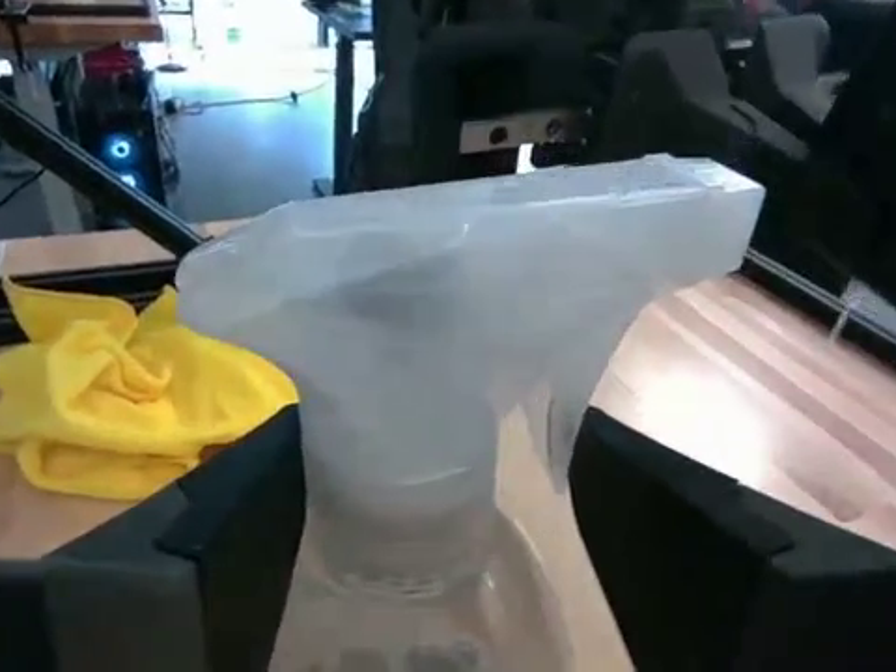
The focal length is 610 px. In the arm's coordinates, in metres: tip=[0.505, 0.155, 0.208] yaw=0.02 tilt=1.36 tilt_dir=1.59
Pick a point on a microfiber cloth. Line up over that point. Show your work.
Microfiber cloth: pixel (131, 392)
Spot straight below the gripper: (454, 438)
Gap right in the image: about -0.169 m
Gap up in the image: about 0.210 m
Image right, in the arm's axes = (cos(yaw), sin(yaw)) = (cos(0.02), sin(0.02)) = (1.000, 0.020)
Image up, in the arm's axes = (-sin(yaw), cos(yaw)) = (-0.020, 1.000)
Move = gap right * image right + gap up * image up = -0.169 * (1.000, 0.020) + 0.210 * (-0.020, 1.000) = (-0.173, 0.207) m
Target = tip + move = (0.505, 0.155) + (-0.173, 0.207) = (0.332, 0.362) m
Length of the move = sqrt((-0.173)^2 + 0.207^2) = 0.270 m
Lined up already (within 0.02 m)? 0.270 >= 0.02, so no
